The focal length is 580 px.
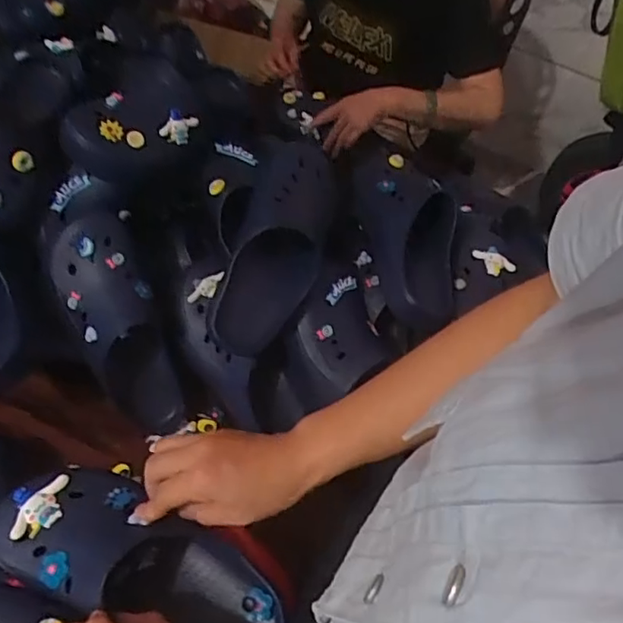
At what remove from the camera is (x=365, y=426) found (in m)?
0.447

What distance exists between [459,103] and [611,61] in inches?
15.33

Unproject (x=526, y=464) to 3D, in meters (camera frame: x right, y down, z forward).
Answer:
(0.079, 0.056, 0.212)

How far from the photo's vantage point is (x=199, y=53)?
118.4cm

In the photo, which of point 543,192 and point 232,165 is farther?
point 543,192

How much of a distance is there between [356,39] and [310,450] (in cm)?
108.4

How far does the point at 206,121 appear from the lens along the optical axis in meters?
0.977

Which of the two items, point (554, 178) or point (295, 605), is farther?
point (554, 178)

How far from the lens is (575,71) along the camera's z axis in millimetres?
1863

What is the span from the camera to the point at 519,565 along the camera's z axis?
19.2 cm

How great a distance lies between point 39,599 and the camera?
44.4 centimetres

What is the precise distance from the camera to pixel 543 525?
0.639ft

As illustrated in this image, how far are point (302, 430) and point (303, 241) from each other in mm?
297

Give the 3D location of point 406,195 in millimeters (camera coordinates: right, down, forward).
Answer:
(135, -165, 827)

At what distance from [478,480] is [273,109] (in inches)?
39.73

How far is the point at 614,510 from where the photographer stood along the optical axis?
0.598 feet

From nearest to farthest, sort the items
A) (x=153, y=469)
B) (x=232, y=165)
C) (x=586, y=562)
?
1. (x=586, y=562)
2. (x=153, y=469)
3. (x=232, y=165)

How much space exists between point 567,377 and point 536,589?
0.078 metres

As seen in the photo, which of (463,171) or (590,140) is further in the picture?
(590,140)

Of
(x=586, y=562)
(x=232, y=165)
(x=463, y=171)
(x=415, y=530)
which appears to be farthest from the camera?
(x=463, y=171)

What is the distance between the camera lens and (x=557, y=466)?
205mm

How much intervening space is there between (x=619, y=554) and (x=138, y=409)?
2.265 ft

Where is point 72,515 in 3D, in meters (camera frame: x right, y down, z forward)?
(-0.196, 0.168, 0.477)
